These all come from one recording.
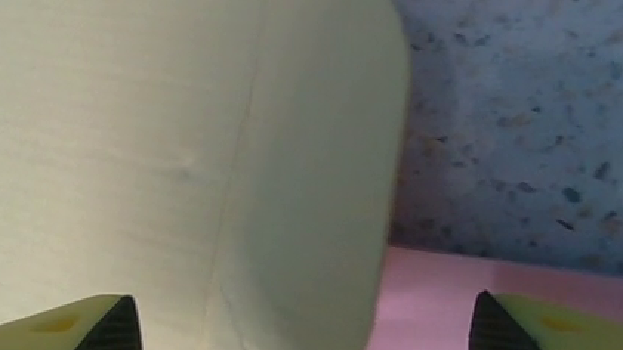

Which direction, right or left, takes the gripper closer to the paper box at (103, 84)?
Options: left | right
left
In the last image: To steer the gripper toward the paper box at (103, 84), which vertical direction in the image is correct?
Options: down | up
up
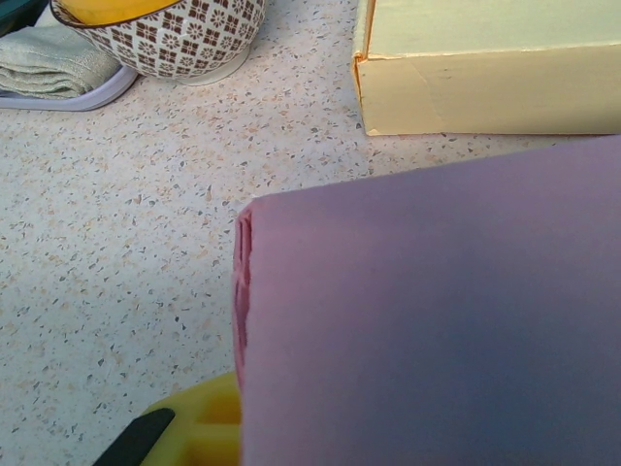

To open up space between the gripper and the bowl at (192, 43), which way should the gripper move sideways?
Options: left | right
right
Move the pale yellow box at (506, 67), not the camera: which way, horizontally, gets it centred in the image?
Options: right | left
left
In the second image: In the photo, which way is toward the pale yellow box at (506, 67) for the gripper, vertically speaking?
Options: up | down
up
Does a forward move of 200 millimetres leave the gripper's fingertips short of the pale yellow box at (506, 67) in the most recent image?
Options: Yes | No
No
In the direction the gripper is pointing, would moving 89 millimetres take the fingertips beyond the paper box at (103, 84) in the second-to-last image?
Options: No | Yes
Yes
